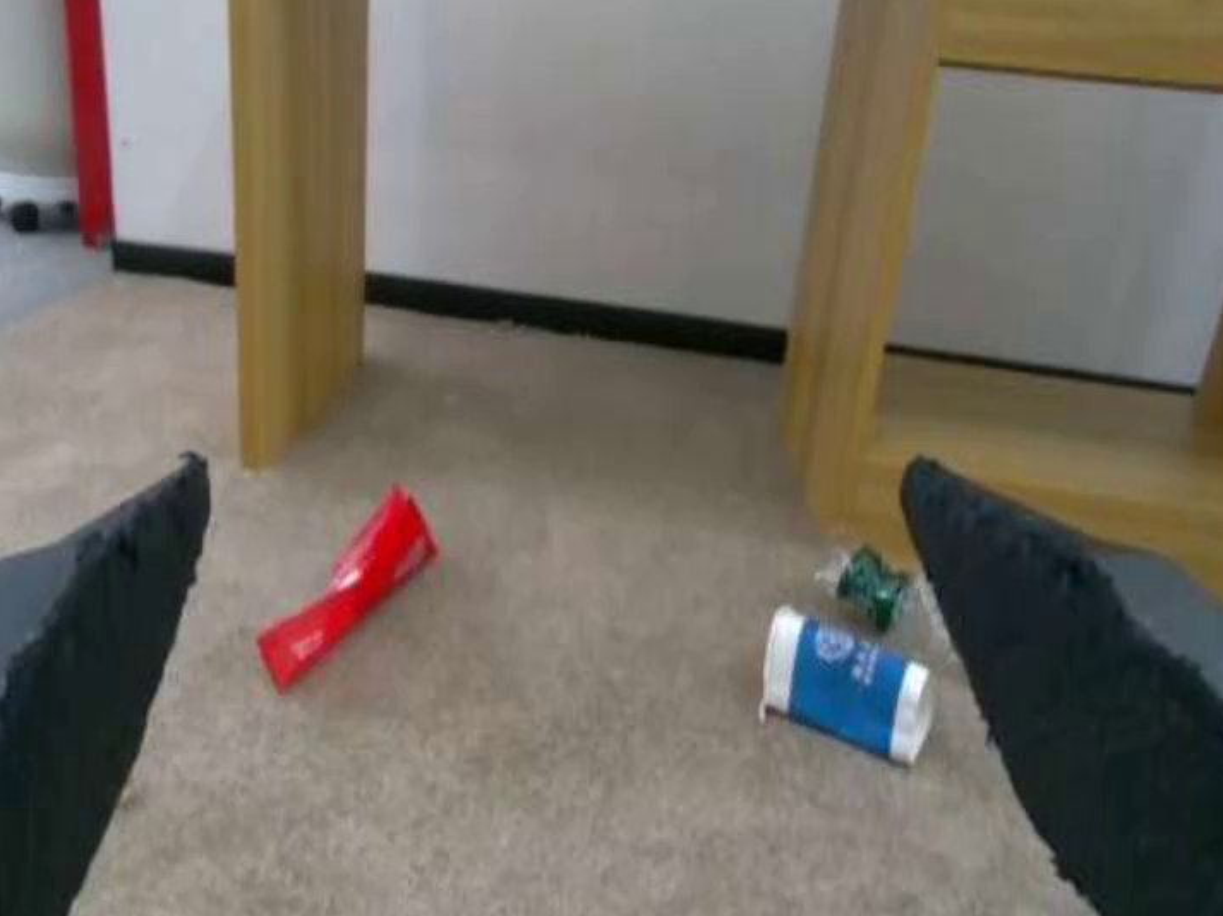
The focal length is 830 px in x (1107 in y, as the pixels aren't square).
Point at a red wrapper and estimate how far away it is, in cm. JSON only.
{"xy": [347, 589], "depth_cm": 70.6}
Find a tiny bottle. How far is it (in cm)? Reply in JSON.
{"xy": [870, 584], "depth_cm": 75.3}
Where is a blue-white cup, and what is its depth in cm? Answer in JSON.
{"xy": [849, 687], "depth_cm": 63.7}
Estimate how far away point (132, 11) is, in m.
1.48
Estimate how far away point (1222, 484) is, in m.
0.90
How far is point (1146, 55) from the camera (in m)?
0.74
